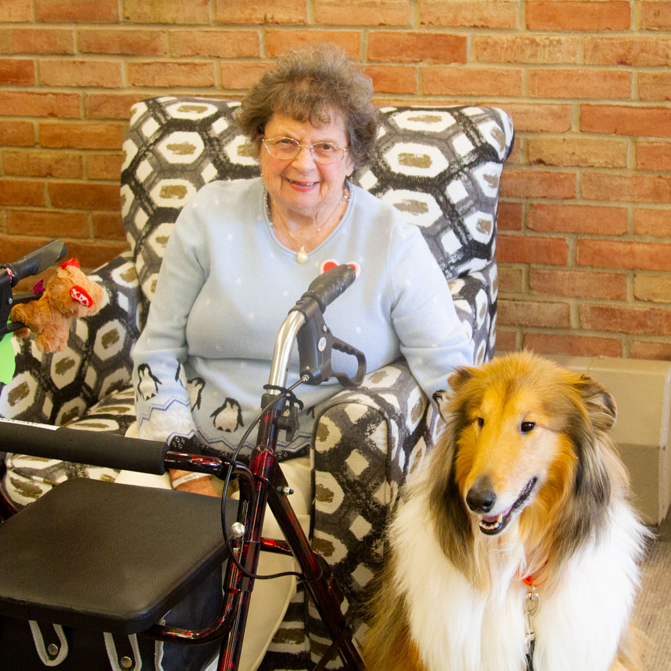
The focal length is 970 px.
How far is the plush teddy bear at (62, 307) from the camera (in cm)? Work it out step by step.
Endpoints: (36, 345), (100, 286)
Real size ≈ 15.5 cm
Size in pixels = sqrt((100 - 36)^2 + (345 - 286)^2) = 87 px
Distance = focal length * real size / size in pixels = 970 * 15.5 / 87 = 172.8 cm
